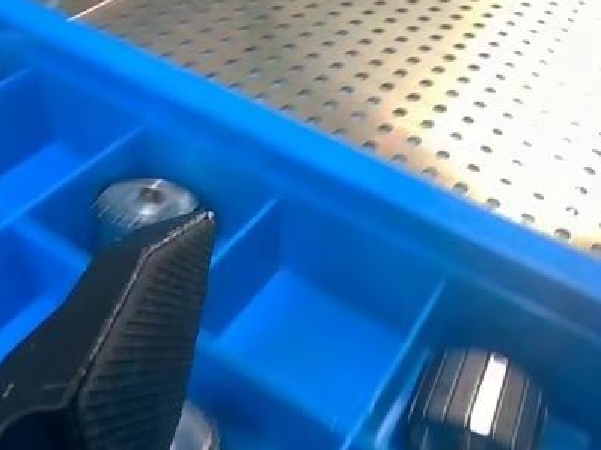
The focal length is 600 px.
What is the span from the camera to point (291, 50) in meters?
0.318

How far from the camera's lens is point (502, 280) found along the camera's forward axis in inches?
6.00

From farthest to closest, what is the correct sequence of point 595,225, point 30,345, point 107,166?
point 595,225
point 107,166
point 30,345

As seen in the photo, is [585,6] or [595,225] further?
[585,6]

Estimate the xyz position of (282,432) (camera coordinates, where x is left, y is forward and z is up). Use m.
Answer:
(0.004, 0.155, -0.053)

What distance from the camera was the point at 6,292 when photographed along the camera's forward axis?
0.606ft

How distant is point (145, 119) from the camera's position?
205 mm

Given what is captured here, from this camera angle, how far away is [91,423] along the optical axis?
6.5 cm

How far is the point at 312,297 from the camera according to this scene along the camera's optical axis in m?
0.199

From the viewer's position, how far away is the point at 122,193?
0.196 meters

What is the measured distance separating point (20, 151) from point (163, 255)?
0.174 m

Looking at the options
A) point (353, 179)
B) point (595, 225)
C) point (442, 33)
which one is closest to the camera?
point (353, 179)

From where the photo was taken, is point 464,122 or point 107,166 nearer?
point 107,166

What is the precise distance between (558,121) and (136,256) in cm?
25.7

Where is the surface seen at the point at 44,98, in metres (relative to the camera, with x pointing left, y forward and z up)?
(0.098, 0.231, 0.049)

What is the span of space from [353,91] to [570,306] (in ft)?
0.580

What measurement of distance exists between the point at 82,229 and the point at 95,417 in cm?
14.1

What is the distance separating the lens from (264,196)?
0.622 feet

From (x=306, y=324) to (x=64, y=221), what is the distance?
0.270 feet

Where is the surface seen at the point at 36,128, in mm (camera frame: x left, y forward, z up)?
(101, 234, 38)

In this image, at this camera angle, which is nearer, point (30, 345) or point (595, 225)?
point (30, 345)

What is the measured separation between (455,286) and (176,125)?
10.4cm

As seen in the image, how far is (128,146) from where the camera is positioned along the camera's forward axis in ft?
0.659
